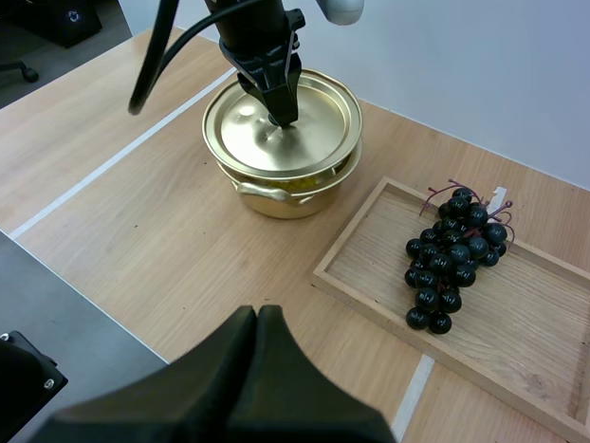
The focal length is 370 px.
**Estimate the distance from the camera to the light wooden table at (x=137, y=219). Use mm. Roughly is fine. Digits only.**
431

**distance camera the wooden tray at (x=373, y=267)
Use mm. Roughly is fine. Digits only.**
386

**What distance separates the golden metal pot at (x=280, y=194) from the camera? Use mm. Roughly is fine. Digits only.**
342

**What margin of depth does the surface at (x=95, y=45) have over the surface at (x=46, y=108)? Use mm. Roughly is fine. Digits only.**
1488

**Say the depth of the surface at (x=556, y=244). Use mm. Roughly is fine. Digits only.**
413

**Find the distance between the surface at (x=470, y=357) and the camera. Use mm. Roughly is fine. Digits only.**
332

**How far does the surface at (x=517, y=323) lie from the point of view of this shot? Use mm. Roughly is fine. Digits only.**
351

